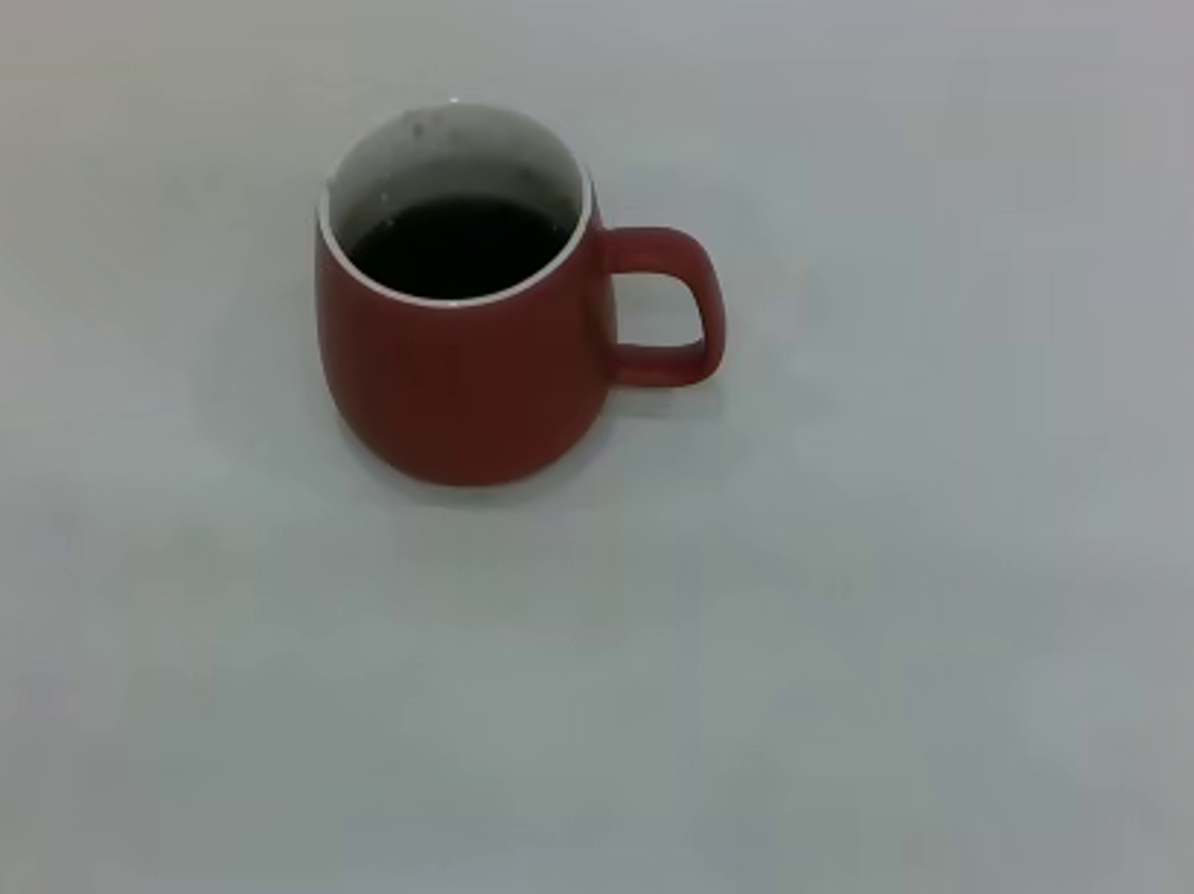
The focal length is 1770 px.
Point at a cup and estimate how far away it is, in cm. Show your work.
Pixel: (467, 391)
Endpoints: (403, 114), (581, 438)
Size in the image = √((581 - 403)² + (438 - 114)²) = 370 px
Real size ≈ 11.4 cm
Distance from the camera = focal length × real size / size in the image = 1770 × 11.4 / 370 = 54.5 cm
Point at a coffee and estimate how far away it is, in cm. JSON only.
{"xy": [444, 248], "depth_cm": 55.9}
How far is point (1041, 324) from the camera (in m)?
0.614
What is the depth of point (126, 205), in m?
0.646
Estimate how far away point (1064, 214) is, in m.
0.638
